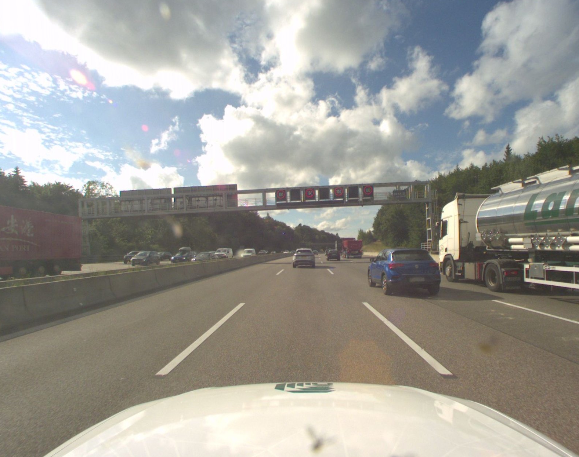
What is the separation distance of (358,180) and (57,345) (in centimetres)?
4352

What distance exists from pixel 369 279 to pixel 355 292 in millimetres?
5182

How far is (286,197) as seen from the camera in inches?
1868

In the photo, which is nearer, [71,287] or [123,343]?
[123,343]

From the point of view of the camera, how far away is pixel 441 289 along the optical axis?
32.8 ft

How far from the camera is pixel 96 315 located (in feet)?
28.4

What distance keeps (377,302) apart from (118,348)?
681cm

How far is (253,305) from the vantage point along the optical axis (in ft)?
32.3

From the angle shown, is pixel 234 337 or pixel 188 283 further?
pixel 188 283

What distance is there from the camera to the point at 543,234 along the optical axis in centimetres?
1011

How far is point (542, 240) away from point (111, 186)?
73222mm

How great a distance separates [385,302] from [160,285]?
373 inches

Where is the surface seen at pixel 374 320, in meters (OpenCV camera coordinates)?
(1.78, 1.91, 7.31)

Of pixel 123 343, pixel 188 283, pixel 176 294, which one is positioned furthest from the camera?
pixel 188 283

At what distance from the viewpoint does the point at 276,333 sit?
6.45 m

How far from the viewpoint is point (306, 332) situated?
21.4 ft

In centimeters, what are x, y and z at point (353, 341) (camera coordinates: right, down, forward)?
(105, 182, 569)

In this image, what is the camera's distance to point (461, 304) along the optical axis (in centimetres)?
929

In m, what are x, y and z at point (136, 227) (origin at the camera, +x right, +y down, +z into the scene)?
(-30.95, -0.12, 73.31)

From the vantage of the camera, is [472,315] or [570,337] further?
[472,315]

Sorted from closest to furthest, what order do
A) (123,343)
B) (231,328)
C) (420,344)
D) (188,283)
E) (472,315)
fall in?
(420,344)
(123,343)
(231,328)
(472,315)
(188,283)

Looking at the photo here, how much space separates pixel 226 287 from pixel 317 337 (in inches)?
375

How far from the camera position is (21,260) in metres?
20.9
